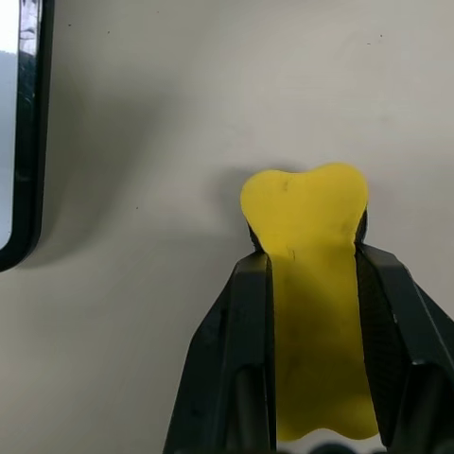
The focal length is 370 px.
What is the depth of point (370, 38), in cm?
11.2
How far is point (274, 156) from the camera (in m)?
0.107
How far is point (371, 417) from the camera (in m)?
0.085
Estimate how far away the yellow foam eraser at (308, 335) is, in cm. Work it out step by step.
Physical size ≈ 6.2 cm
Edges: (302, 173), (313, 429)
Size in the image = √((313 − 302)² + (429 − 173)²) = 256 px
Distance = focal length × physical size ÷ size in the image = 370 × 6.2 ÷ 256 = 9.0 cm
